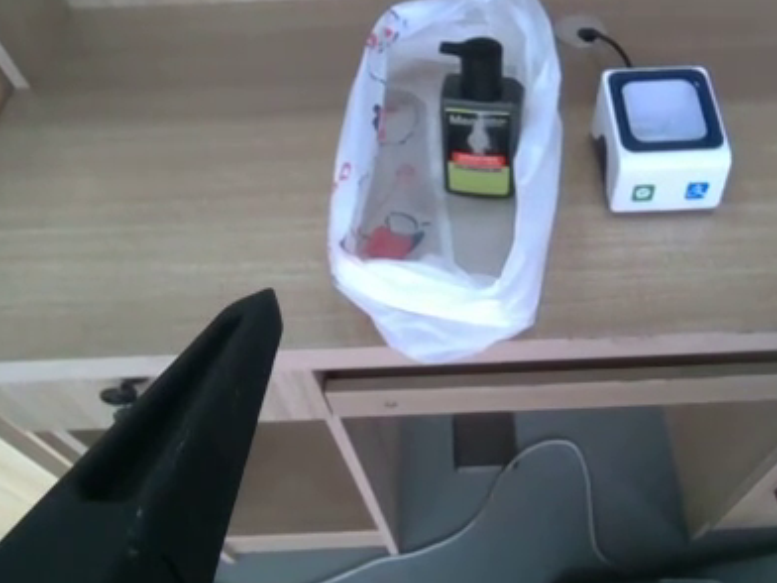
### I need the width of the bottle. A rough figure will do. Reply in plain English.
It measures about 61 millimeters.

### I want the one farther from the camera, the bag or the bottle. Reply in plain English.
The bottle sits farther back.

